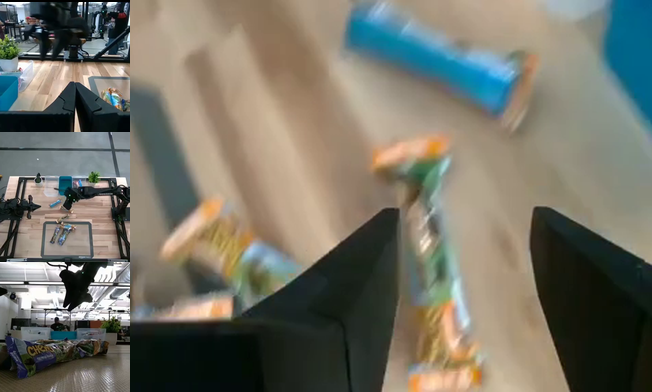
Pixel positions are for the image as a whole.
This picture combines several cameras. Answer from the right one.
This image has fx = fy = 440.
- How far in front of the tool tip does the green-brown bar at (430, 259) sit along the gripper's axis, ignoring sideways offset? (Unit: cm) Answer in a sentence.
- In the gripper's forward direction, the gap from the tips to the green-brown bar at (430, 259) measures 9 centimeters.
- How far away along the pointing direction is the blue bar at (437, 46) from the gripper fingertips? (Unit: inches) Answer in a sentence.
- The remaining forward travel before the fingers are even with the blue bar at (437, 46) is 6 inches.
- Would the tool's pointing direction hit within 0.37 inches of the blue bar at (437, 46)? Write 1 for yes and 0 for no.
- 0
